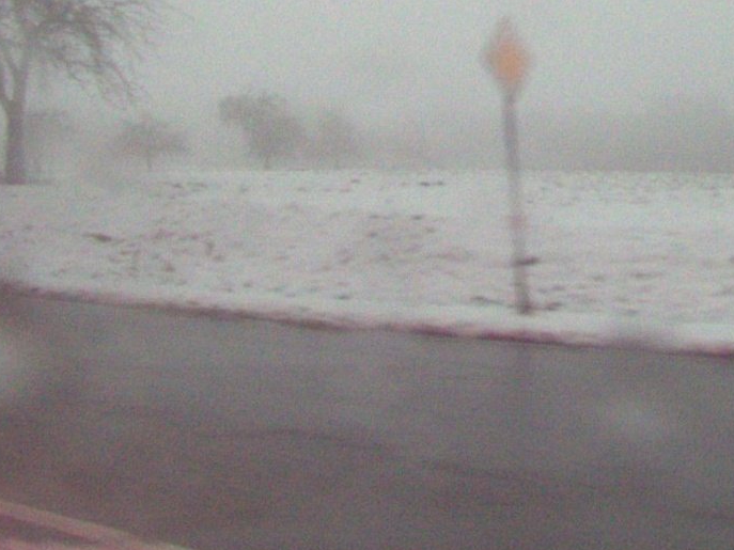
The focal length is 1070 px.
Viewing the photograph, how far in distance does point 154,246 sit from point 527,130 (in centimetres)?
804

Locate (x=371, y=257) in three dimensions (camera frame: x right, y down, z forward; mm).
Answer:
(83, -229, 13844)

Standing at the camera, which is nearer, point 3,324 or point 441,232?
point 3,324

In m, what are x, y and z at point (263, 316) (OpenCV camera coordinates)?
(-0.99, 0.38, 10.67)

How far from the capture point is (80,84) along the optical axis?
2353 centimetres

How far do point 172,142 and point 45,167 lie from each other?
9291 mm

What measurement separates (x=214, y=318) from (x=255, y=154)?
4.56 meters

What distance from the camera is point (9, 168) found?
78.1 feet

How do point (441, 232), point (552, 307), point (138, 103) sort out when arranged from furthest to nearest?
point (138, 103), point (441, 232), point (552, 307)

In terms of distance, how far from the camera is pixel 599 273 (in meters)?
12.1

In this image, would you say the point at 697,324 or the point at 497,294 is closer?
the point at 697,324

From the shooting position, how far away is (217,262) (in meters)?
15.2

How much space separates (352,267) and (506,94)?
4.72 metres

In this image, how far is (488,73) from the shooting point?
9.66 metres

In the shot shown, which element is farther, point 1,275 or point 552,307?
point 1,275

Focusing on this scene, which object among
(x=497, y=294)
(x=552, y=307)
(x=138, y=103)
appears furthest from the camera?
(x=138, y=103)

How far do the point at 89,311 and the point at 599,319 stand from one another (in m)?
5.53

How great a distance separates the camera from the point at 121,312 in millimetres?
11731

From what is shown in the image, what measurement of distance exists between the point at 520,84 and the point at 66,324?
488 cm

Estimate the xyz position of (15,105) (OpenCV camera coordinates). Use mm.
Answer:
(-7595, -3630, 23622)

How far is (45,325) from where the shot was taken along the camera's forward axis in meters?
10.6

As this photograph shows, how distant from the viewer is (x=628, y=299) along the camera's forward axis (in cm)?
1153

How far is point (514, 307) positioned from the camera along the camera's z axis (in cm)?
1208
